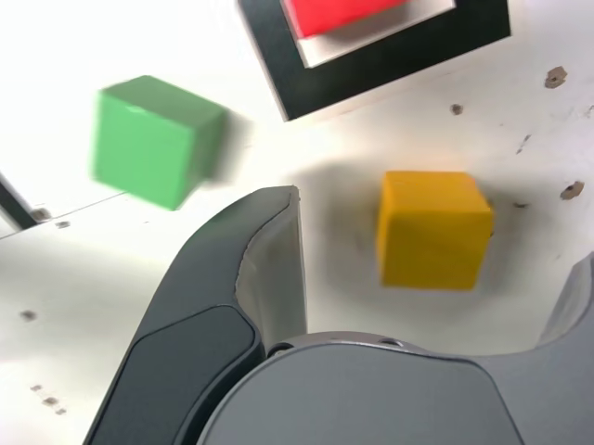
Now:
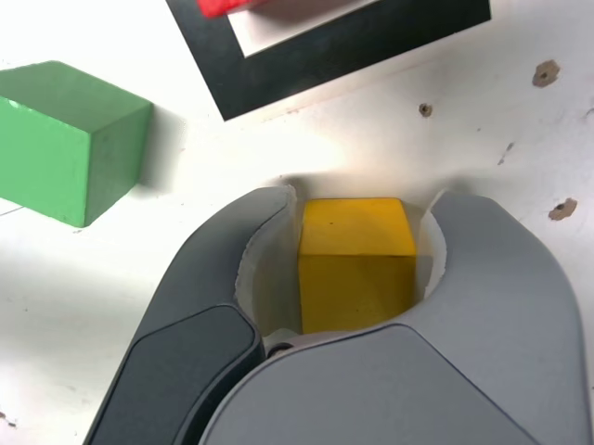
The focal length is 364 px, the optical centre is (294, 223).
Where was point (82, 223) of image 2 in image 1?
[173, 207]
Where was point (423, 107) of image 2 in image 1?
[455, 107]
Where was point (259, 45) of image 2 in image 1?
[322, 58]
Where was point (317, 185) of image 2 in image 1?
[360, 173]
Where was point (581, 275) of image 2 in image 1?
[589, 248]
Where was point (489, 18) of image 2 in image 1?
[509, 34]
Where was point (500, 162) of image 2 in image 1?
[518, 151]
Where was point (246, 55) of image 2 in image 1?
[311, 66]
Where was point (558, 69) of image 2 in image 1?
[565, 73]
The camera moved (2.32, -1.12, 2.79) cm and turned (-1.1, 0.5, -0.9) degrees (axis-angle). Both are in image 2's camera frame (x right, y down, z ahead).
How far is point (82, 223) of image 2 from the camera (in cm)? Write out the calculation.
Same point in image 1: (173, 207)
Lens distortion: small
Without the rotation = (173, 207) rotated by (1.1, -0.5, 0.9) degrees = (170, 198)
Parallax in x = 170 - 82 = 88 px
Pixels from centre = 170 - 294 = -124 px
Depth = (focal length · move right - pixels from centre · move ahead) / parallax = (364 · 2.32 - (-124) · 2.79) / 88 = (844.48 - (-345.96)) / 88 = 1190.44 / 88 = 13.5 cm
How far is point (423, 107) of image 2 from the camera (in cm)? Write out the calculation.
Same point in image 1: (455, 107)
Lens distortion: small
Without the rotation = (455, 107) rotated by (1.1, -0.5, 0.9) degrees = (454, 102)
Parallax in x = 454 - 423 = 31 px
Pixels from centre = 454 - 294 = 160 px
Depth = (focal length · move right - pixels from centre · move ahead) / parallax = (364 · 2.32 - 160 · 2.79) / 31 = (844.48 - 446.4) / 31 = 398.08 / 31 = 12.8 cm
